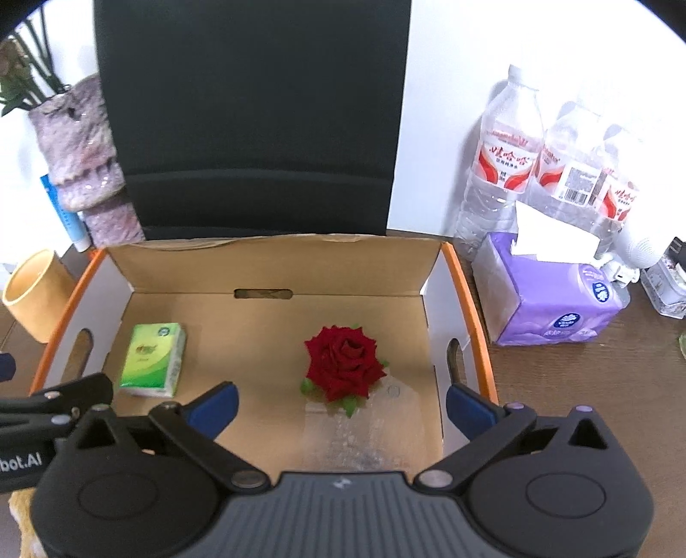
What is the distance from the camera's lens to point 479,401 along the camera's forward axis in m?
0.101

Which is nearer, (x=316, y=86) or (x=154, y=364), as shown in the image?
(x=316, y=86)

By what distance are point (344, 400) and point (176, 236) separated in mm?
225

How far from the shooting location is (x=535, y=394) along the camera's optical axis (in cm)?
24.1

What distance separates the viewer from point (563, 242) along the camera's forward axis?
0.809ft

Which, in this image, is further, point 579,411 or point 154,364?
point 154,364

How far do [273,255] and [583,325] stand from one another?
0.976 ft

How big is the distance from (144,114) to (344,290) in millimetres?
242

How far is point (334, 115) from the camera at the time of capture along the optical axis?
7.16 inches

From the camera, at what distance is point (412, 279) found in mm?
286

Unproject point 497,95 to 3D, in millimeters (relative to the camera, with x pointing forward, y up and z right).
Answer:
(223, 202, 145)

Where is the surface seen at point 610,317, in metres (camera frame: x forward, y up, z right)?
(0.234, -0.007, 0.266)

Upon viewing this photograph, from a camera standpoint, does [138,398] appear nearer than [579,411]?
No

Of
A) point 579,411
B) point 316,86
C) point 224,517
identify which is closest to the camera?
point 224,517

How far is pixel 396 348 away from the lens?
0.883 ft

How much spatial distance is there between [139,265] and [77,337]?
98 millimetres

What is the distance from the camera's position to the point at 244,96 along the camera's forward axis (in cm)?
17.6

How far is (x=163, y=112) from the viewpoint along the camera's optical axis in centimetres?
18.3

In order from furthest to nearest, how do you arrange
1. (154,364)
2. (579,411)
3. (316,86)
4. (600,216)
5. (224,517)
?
1. (600,216)
2. (154,364)
3. (316,86)
4. (579,411)
5. (224,517)

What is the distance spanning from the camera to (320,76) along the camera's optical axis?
16.1 centimetres

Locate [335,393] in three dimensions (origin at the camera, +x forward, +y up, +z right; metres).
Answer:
(0.226, -0.060, -0.006)

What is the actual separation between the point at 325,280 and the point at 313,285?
1.3 centimetres

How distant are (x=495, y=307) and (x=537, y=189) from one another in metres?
0.132
